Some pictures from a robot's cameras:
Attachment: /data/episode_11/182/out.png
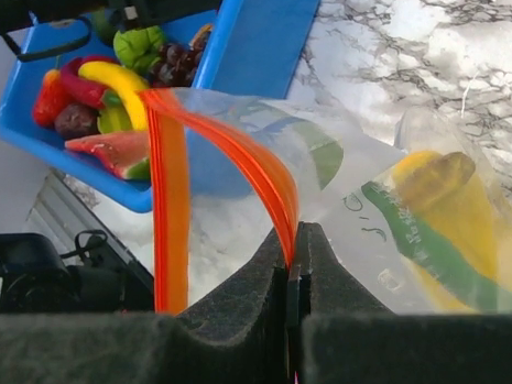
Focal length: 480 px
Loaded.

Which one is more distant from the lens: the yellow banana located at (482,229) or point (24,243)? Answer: Point (24,243) is farther.
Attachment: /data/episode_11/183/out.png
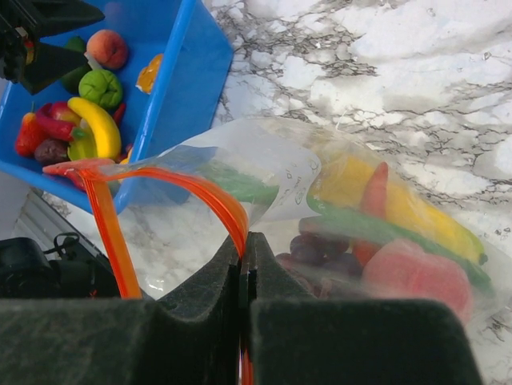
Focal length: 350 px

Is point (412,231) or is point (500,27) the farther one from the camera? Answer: Farther: point (500,27)
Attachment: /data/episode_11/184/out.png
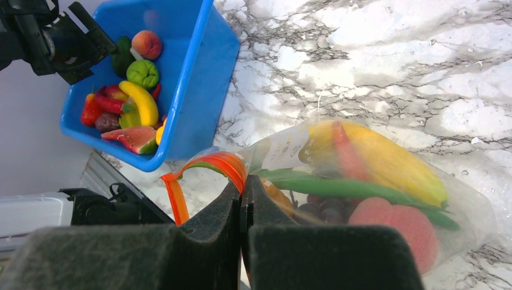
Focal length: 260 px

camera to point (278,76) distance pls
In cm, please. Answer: Point (278,76) sits about 44.2cm away.
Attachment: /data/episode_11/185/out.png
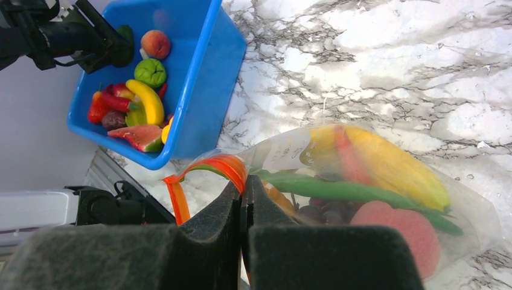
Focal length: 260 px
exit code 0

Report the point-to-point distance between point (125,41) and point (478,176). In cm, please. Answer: About 63.7cm, straight-line.
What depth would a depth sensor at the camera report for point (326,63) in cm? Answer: Looks like 40.7cm.
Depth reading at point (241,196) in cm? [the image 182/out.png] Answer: That's 50.1cm.
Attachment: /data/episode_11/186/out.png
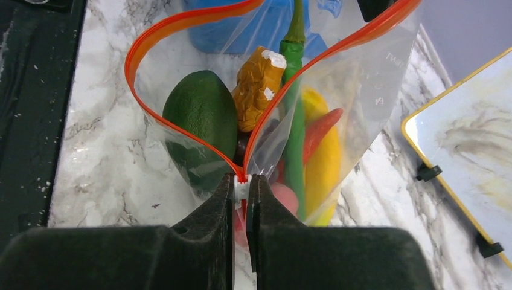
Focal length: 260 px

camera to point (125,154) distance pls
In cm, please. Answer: That's 28.5cm.
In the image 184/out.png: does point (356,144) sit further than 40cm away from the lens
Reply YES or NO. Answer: NO
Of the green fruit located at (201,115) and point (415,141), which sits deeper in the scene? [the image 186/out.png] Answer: That would be point (415,141).
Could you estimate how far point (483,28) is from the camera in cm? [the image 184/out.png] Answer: 30.0cm, roughly.
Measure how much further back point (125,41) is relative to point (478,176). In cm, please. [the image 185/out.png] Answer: That's about 26.6cm.
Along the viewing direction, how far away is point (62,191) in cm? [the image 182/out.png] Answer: The depth is 76.3cm.
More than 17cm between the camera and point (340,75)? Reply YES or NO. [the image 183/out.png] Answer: YES
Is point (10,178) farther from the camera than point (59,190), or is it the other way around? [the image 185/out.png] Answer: Point (10,178), it's more distant.
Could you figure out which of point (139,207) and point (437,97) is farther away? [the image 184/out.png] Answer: Point (139,207) is more distant.
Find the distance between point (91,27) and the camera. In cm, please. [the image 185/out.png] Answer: 47.7cm from the camera.
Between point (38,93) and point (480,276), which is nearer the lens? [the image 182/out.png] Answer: Should be point (480,276).
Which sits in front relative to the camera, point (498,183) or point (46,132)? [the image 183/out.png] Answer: I'd say point (498,183).
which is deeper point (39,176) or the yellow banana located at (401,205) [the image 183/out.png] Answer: That would be point (39,176).
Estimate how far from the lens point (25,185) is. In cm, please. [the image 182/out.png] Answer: 78.7cm or so.
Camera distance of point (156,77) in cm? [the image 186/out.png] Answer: That's 33.5cm.
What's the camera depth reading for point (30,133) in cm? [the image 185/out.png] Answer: Estimated at 60.8cm.
